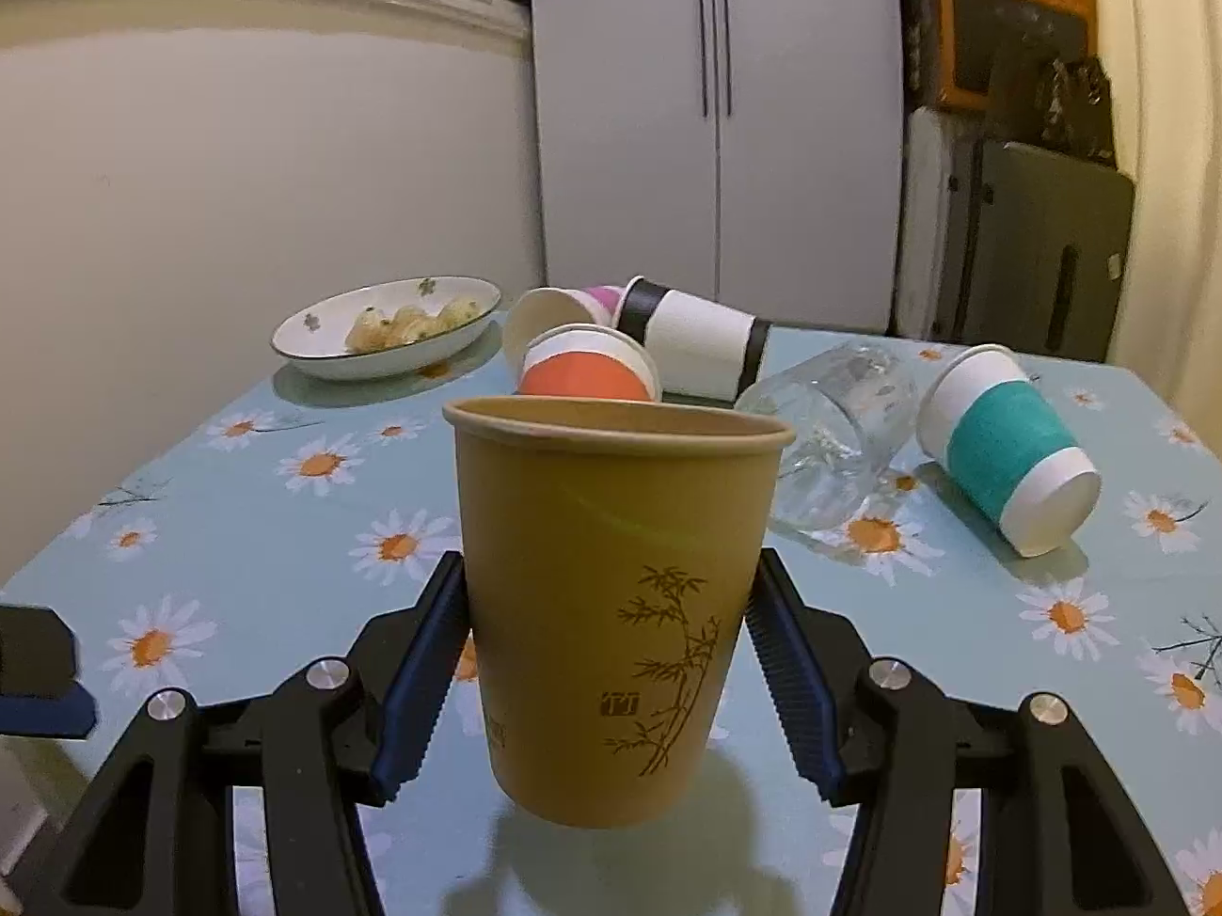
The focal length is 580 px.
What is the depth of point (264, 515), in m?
0.275
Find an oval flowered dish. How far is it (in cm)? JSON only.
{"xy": [310, 338], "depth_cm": 47.8}
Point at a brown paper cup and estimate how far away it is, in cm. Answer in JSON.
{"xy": [609, 520], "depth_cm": 8.4}
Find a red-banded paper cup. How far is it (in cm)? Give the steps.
Pixel: (577, 359)
Endpoints: (525, 357), (652, 364)
Span in the image = √((652 - 525)² + (364 - 357)²) = 127 px
Actual span ≈ 6.5 cm
Depth = focal length · actual span / span in the image = 580 · 6.5 / 127 = 29.7 cm
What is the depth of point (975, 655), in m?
0.176
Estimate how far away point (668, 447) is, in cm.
8.1
